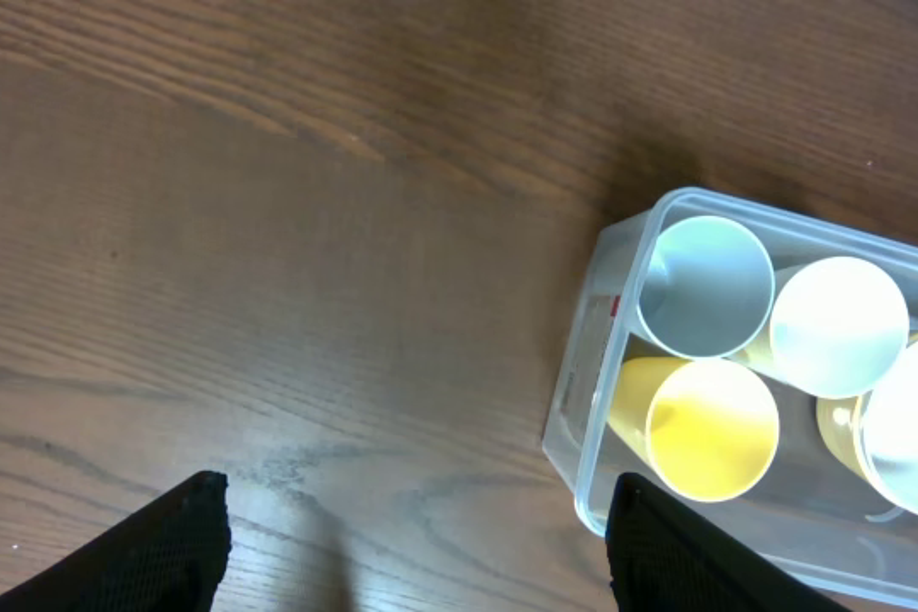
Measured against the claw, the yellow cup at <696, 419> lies right.
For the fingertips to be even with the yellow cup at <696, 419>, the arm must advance 19.1 cm.
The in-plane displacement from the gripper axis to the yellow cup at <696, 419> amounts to 16.8 cm to the right and 12.9 cm down.
